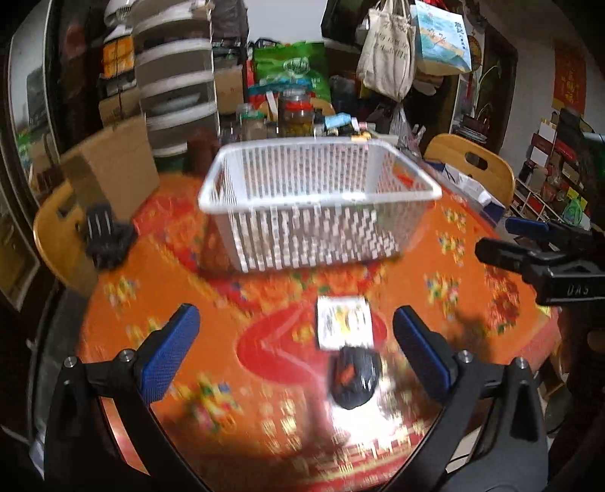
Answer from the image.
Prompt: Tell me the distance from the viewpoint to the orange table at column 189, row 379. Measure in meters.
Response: approximately 0.209 meters

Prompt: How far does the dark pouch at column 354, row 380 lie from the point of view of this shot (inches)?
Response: approximately 7.1 inches

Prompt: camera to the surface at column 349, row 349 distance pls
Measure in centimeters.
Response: approximately 20.3 centimeters

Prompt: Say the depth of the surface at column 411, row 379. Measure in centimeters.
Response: approximately 20.7 centimeters

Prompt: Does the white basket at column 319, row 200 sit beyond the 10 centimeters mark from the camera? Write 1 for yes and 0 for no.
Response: 1

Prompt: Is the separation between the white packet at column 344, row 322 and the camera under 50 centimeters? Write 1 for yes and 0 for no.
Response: 1

